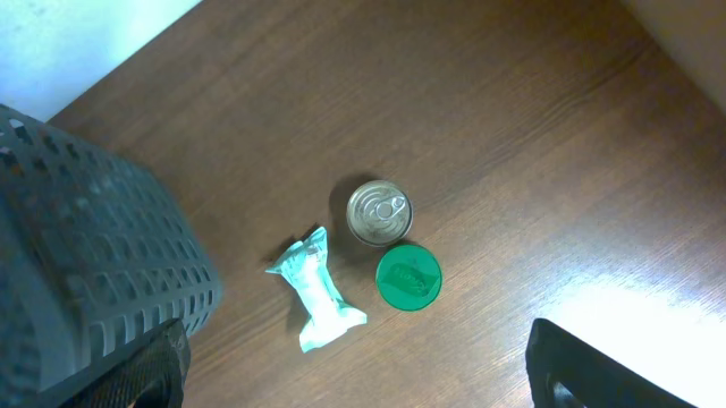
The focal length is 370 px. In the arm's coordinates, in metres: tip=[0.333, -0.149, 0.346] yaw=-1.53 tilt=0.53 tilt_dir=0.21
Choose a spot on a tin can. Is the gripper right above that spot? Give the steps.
Tin can: at (379, 204)
Where the gripper would land: (389, 264)
Offset right in the picture ≈ -0.012 m
Offset up in the picture ≈ 0.066 m
Picture right, in the arm's axes = (cos(yaw), sin(yaw)) = (cos(-1.53), sin(-1.53)) = (0.041, -0.999)
Picture up, in the arm's axes = (-sin(yaw), cos(yaw)) = (0.999, 0.041)
Move = offset right · picture right + offset up · picture up = -0.012 · (0.041, -0.999) + 0.066 · (0.999, 0.041) = (0.065, 0.015) m
Target = tip + move = (0.333, -0.149) + (0.065, 0.015) = (0.398, -0.134) m
Distance to move = √(0.065² + 0.015²) = 0.067 m
Lined up (within 0.02 m)? 0.067 ≥ 0.02, so no
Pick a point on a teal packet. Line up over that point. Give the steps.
Teal packet: at (301, 266)
Where the gripper would land: (389, 264)
Offset right in the picture ≈ -0.101 m
Offset up in the picture ≈ -0.007 m
Picture right, in the arm's axes = (cos(yaw), sin(yaw)) = (cos(-1.53), sin(-1.53)) = (0.041, -0.999)
Picture up, in the arm's axes = (-sin(yaw), cos(yaw)) = (0.999, 0.041)
Move = offset right · picture right + offset up · picture up = -0.101 · (0.041, -0.999) + (-0.007) · (0.999, 0.041) = (-0.011, 0.101) m
Target = tip + move = (0.333, -0.149) + (-0.011, 0.101) = (0.322, -0.048) m
Distance to move = √((-0.011)² + 0.101²) = 0.102 m
Already lined up (within 0.02 m)? 0.102 ≥ 0.02, so no
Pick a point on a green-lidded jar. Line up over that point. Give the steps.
Green-lidded jar: at (410, 277)
Where the gripper would land: (389, 264)
Offset right in the picture ≈ 0.021 m
Offset up in the picture ≈ -0.012 m
Picture right, in the arm's axes = (cos(yaw), sin(yaw)) = (cos(-1.53), sin(-1.53)) = (0.041, -0.999)
Picture up, in the arm's axes = (-sin(yaw), cos(yaw)) = (0.999, 0.041)
Move = offset right · picture right + offset up · picture up = 0.021 · (0.041, -0.999) + (-0.012) · (0.999, 0.041) = (-0.011, -0.021) m
Target = tip + move = (0.333, -0.149) + (-0.011, -0.021) = (0.322, -0.170) m
Distance to move = √((-0.011)² + (-0.021)²) = 0.024 m
Already lined up (within 0.02 m)? 0.024 ≥ 0.02, so no
